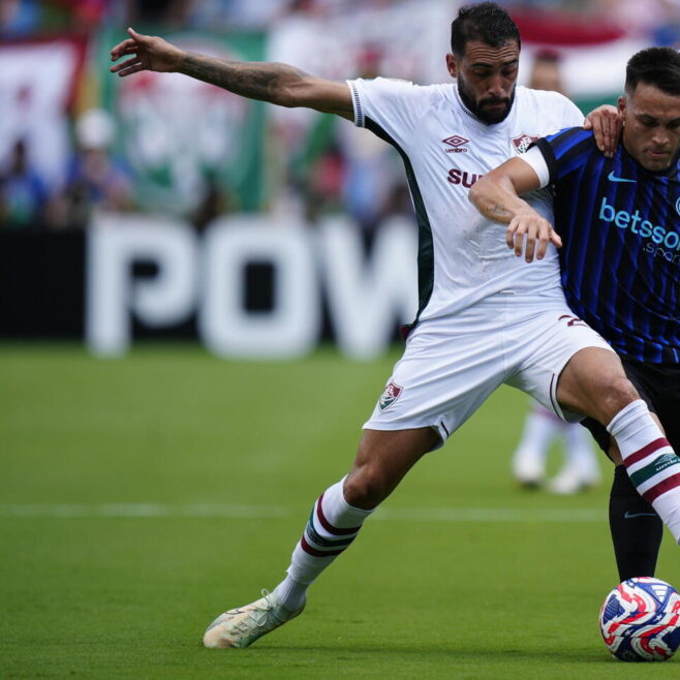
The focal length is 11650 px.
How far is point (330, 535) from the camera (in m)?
30.238
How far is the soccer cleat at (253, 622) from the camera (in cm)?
3040.0
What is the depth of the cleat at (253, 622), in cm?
3040.0
